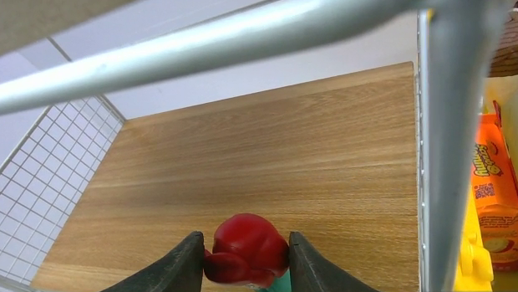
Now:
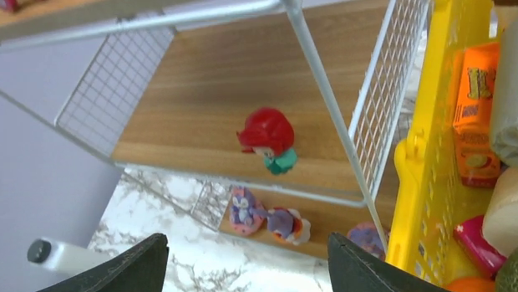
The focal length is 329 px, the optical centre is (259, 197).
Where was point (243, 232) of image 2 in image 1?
out of view
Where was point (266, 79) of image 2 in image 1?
[240, 173]
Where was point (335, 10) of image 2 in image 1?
[314, 88]
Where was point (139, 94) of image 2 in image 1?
[75, 196]
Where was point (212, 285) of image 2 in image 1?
out of view
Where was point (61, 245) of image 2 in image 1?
out of view
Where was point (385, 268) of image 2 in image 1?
on the gripper
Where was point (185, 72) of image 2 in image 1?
[135, 167]
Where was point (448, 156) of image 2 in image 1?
hidden
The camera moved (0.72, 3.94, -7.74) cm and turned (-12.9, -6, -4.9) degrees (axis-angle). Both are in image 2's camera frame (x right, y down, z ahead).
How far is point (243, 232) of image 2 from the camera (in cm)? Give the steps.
In image 1: out of view, so can't triangulate
Estimated depth: about 51.6 cm
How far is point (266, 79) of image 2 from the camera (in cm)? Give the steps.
In image 1: (240, 173)
Lens distortion: small
With the camera's turn undone = (240, 173) rotated by (12.9, 6, 4.9) degrees = (280, 96)
Shift in y = 96 - 79 = 17 px
Pixels from centre = 96 - 197 = -101 px
Depth = (focal length * move down - pixels from centre * move ahead) / shift = (329 * 3.94 - (-101) * (-7.74)) / 17 = (1296.26 - 781.74) / 17 = 514.52 / 17 = 30.3 cm
